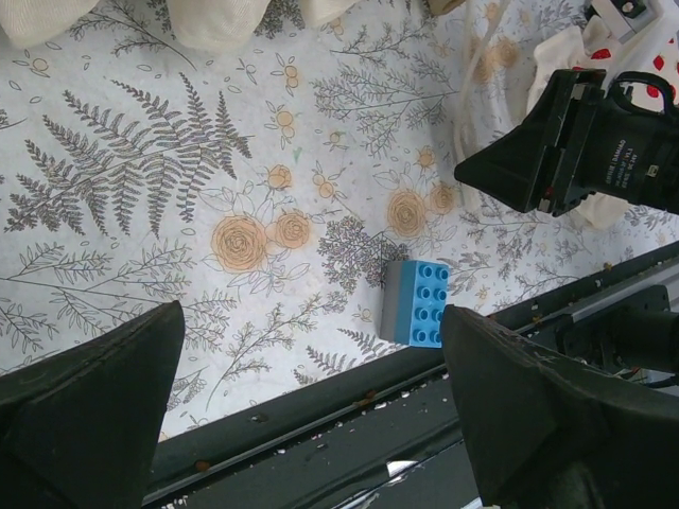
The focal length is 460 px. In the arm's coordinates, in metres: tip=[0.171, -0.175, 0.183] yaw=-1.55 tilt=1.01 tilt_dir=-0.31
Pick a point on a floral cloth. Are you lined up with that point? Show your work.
Floral cloth: pixel (116, 174)
Going straight down, the gripper lands at: (195, 300)
Error right in the image ~ -0.051 m
Error up in the image ~ 0.079 m
Image right, in the arm's axes = (cos(yaw), sin(yaw)) = (cos(-1.55), sin(-1.55)) = (0.021, -1.000)
Image up, in the arm's axes = (-sin(yaw), cos(yaw)) = (1.000, 0.021)
Move = error right * image right + error up * image up = -0.051 * (0.021, -1.000) + 0.079 * (1.000, 0.021) = (0.078, 0.053) m
New position = tip + move = (0.171, -0.175) + (0.078, 0.053) = (0.249, -0.122) m
Length of the move = sqrt(0.078**2 + 0.053**2) = 0.094 m
Lined up (within 0.02 m)? 0.094 >= 0.02, so no
